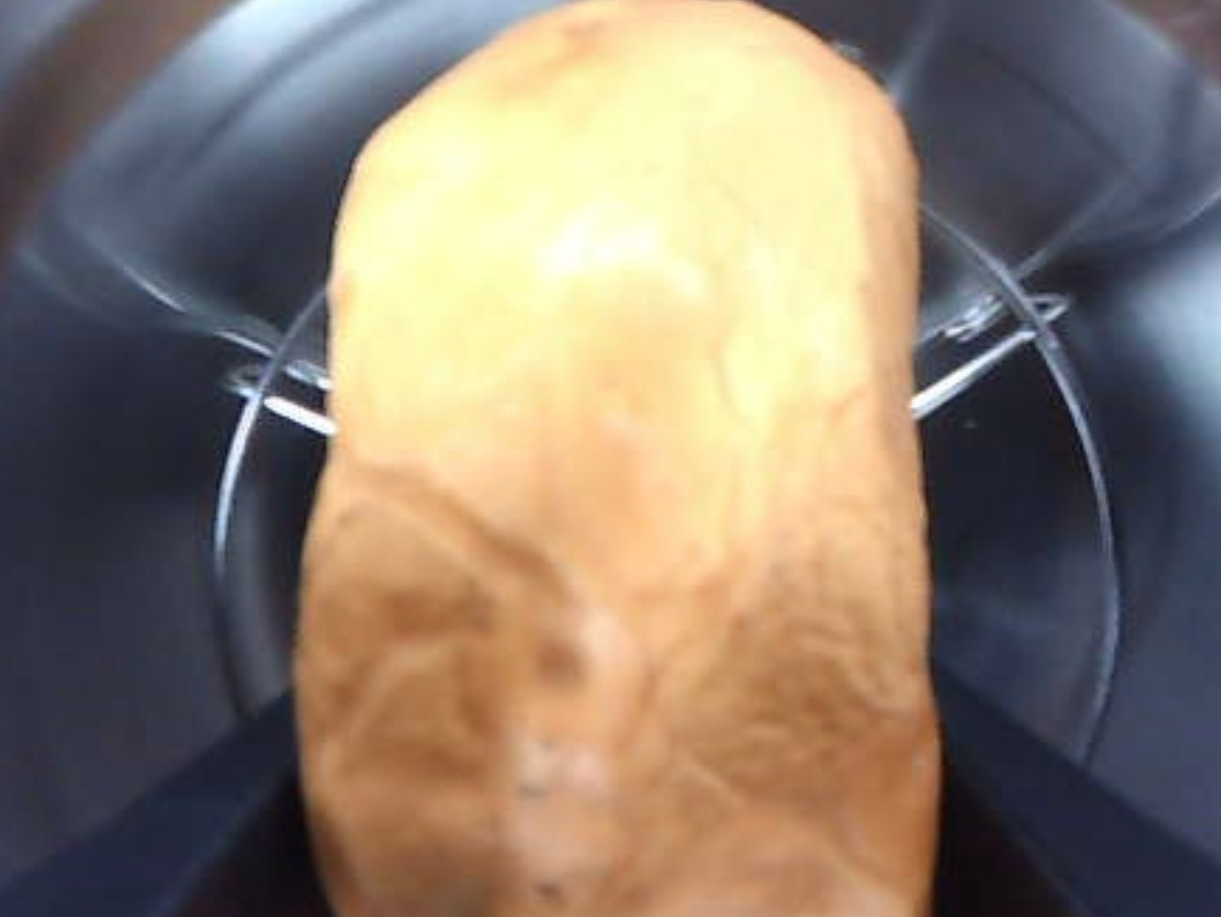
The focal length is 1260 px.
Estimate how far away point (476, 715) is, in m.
0.079
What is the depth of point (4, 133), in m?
0.129
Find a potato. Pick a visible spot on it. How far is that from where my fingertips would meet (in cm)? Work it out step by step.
Where the fingertips would meet: pixel (629, 682), depth ~ 12.3 cm
Potato: pixel (625, 521), depth ~ 7.9 cm
Forward = object depth - fingertip depth = 7.9 - 12.3 = -4.4 cm
Right of the fingertips ~ -0.1 cm
Down from the fingertips ~ -2.1 cm
Total distance = sqrt(forward**2 + right**2 + down**2) = sqrt((-4.4)**2 + (-0.1)**2 + (-2.1)**2) = 4.9 cm
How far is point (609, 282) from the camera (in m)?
0.082
